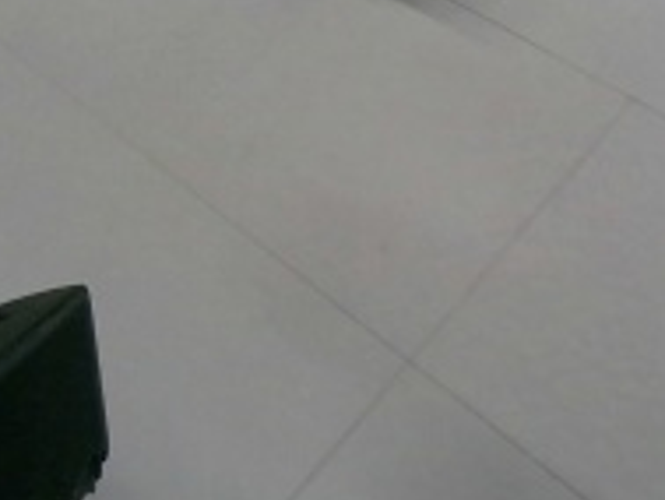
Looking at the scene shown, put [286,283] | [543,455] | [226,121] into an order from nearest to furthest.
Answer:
[543,455] < [286,283] < [226,121]

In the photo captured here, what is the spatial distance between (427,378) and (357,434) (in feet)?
0.069

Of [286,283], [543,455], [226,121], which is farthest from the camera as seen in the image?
[226,121]

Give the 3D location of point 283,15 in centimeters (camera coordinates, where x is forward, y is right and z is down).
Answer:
(23.5, -1.4, -7.0)

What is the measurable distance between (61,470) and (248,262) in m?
0.121

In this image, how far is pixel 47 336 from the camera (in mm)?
81

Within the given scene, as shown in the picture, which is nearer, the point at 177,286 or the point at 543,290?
the point at 543,290

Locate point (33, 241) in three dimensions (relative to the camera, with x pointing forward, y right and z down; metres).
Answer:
(0.218, -0.081, -0.002)

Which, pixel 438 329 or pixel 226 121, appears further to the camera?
pixel 226 121

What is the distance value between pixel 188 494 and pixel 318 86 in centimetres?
11.5

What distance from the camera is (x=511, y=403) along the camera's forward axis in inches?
6.72

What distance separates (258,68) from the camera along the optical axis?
0.228 meters

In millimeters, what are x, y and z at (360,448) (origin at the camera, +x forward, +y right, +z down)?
(173, 7, 46)

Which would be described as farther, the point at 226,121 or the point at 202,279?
the point at 226,121

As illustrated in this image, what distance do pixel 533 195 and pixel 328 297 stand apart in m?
0.058

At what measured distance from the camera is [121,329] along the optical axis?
0.200 m

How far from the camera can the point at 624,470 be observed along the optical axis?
0.159 meters

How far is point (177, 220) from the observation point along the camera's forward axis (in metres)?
0.212

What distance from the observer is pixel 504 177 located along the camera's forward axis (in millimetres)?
196

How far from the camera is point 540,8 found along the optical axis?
21.6 cm

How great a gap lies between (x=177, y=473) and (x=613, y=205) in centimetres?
12.4

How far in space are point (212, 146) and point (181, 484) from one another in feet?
0.304

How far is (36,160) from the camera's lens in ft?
0.757
